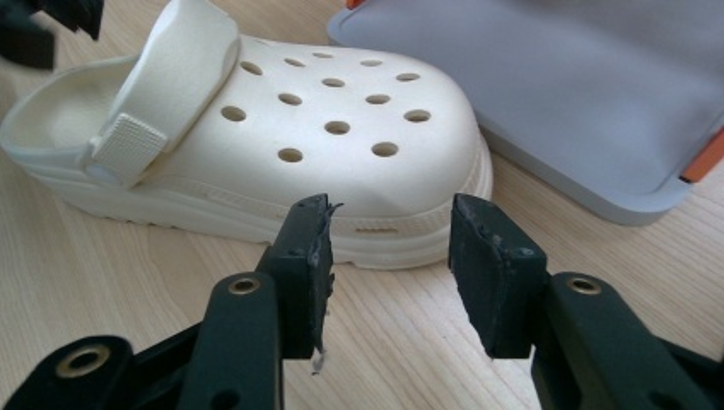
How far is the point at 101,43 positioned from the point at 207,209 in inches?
10.11

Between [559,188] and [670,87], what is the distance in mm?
87

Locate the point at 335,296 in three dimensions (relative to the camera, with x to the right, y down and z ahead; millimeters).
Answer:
(-12, 44, 178)

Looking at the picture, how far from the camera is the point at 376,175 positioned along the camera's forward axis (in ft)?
0.450

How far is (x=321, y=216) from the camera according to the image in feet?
0.301

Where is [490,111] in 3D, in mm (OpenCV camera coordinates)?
(74, -53, 210)

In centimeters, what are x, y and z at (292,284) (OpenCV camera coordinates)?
(-1.4, 1.6, 7.4)

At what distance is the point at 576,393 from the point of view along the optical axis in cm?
6.1

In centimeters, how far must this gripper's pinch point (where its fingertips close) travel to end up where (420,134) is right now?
4.4

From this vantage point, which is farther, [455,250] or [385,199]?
[385,199]

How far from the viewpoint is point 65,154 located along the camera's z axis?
0.172 metres

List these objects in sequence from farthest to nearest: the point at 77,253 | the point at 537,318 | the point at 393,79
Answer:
the point at 77,253 → the point at 393,79 → the point at 537,318

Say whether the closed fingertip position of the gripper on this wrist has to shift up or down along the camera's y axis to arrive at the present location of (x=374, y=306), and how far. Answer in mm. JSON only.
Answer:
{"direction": "down", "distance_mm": 41}

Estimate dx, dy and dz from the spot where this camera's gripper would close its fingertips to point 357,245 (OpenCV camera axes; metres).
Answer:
(-0.010, 0.012, 0.057)

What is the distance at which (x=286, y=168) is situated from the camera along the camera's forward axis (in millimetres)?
143

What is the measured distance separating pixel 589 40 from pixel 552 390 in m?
0.237

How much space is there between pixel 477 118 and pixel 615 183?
7.5 centimetres

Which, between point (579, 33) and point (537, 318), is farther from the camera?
point (579, 33)

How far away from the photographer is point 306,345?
77 millimetres

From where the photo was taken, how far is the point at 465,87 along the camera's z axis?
0.729ft

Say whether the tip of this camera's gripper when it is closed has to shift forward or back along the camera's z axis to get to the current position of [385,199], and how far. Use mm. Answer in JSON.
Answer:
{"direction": "forward", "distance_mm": 27}

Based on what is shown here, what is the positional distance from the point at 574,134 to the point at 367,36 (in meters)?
0.151

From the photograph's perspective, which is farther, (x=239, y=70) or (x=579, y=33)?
(x=579, y=33)

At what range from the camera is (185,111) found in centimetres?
14.5

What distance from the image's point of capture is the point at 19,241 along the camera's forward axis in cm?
22.6

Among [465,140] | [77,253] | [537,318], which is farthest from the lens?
[77,253]

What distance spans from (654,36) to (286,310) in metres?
0.270
